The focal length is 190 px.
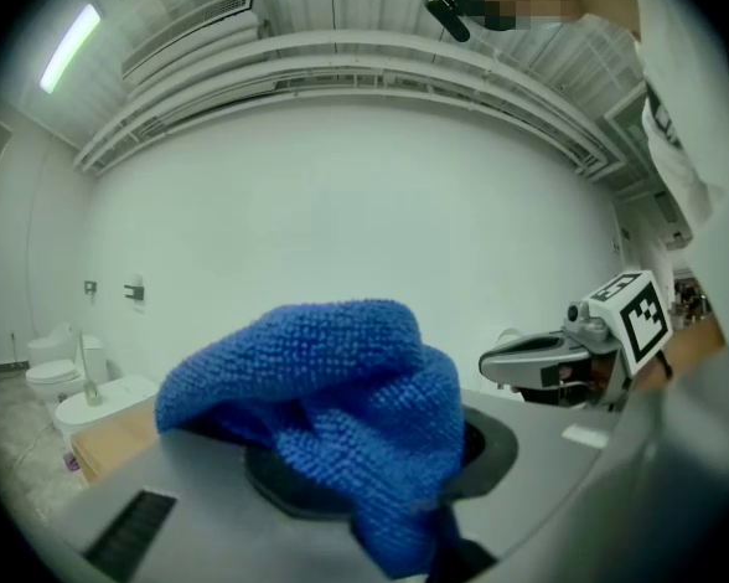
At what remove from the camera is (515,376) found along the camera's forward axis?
0.138m

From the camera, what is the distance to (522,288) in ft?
3.018

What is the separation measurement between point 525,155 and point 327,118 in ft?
5.029

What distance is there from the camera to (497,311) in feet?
2.992

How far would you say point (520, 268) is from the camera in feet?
3.040

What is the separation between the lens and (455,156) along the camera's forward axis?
0.978m

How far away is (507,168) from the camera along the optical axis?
3.206ft

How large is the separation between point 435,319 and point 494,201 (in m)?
0.839

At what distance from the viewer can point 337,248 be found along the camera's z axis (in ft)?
3.073

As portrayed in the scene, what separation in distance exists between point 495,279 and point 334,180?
1.075 m

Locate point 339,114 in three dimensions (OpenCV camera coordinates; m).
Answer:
(-0.188, -1.224, 1.000)

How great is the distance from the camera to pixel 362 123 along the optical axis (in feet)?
3.259

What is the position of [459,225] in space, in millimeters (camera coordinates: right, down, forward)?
(530, -373, 943)

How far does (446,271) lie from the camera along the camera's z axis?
36.45 inches

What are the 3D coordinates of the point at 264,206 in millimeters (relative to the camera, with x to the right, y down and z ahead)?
(-577, -485, 954)

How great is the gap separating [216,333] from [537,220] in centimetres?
216.9

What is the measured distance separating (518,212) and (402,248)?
867mm

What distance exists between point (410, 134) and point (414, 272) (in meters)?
0.936
